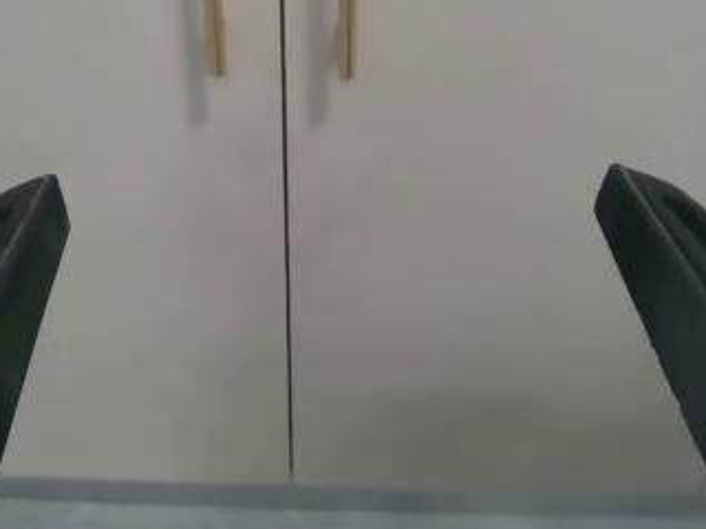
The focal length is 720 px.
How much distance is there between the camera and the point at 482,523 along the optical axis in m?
0.881

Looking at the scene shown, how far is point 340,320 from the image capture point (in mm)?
614

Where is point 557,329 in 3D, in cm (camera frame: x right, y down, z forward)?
(17.0, 5.4, 63.1)

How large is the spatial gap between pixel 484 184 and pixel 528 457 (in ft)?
1.096

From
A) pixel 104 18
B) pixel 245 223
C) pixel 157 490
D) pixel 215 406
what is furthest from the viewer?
pixel 157 490

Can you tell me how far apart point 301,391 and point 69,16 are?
15.03 inches

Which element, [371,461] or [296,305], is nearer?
[296,305]

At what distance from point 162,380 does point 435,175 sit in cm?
31.3

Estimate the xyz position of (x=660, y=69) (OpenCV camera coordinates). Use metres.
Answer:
(0.200, -0.128, 0.485)

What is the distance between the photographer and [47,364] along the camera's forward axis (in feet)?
2.060

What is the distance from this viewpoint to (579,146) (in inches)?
20.39

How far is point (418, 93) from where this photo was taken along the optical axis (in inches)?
19.09

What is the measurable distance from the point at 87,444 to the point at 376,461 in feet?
0.946

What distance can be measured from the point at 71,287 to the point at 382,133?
0.283 m

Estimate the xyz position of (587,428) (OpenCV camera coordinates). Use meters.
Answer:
(0.221, 0.155, 0.717)

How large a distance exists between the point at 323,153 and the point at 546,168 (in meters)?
0.160

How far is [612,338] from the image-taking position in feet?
2.103

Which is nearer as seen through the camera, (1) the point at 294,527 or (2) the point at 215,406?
(2) the point at 215,406

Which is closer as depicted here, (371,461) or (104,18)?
(104,18)

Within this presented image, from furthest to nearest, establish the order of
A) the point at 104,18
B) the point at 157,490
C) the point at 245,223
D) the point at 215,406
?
the point at 157,490, the point at 215,406, the point at 245,223, the point at 104,18

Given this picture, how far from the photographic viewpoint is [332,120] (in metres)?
0.493

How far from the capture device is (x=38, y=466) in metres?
0.718

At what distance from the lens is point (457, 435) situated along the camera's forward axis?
2.356ft
